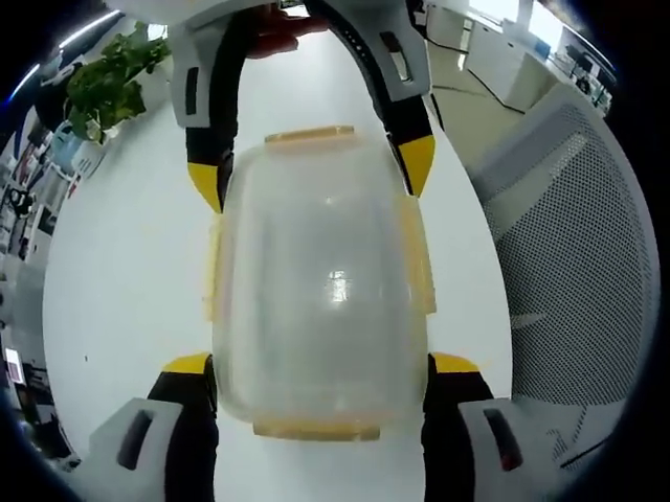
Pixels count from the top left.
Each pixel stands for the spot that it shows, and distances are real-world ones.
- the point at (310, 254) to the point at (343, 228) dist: 3.0 cm
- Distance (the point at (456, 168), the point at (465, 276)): 11.9 cm
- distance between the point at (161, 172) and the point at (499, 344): 46.9 cm
